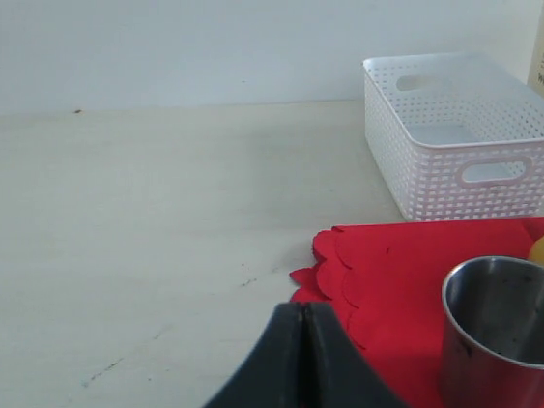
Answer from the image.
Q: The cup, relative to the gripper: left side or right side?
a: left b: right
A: b
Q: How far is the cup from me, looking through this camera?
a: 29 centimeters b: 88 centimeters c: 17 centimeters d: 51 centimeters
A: a
